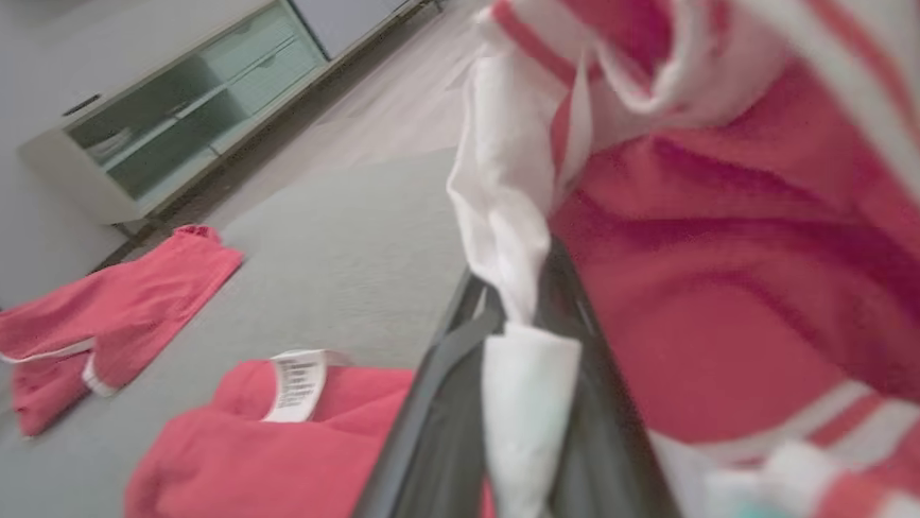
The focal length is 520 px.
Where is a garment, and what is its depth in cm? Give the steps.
Pixel: (76, 339)
Endpoints: (13, 375), (234, 271)
Size in the image = √((234 − 13)² + (375 − 271)²) = 244 px
True size ≈ 17.4 cm
Distance from the camera = focal length × true size / size in the image = 520 × 17.4 / 244 = 37.1 cm
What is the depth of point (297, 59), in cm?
219.2
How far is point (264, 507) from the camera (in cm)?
17.6
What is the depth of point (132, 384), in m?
0.341
